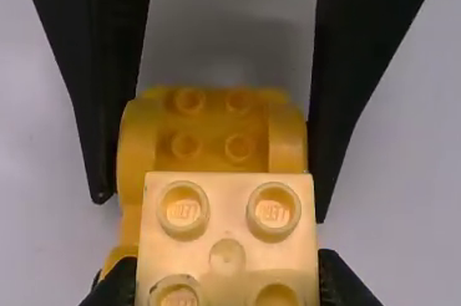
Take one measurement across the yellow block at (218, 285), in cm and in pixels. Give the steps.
Physical size ≈ 3.1 cm
Edges: (137, 285), (318, 285)
Size in pixels = 318 - 137 = 181 px
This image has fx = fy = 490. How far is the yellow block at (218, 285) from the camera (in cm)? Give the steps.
Distance from the camera = focal length · physical size / size in pixels = 490 · 3.1 / 181 = 8.4 cm
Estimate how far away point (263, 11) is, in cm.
20.5
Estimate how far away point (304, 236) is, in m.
0.086
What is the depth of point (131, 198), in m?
0.141
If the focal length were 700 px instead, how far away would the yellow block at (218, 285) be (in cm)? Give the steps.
Distance from the camera = focal length · physical size / size in pixels = 700 · 3.1 / 181 = 12.0 cm
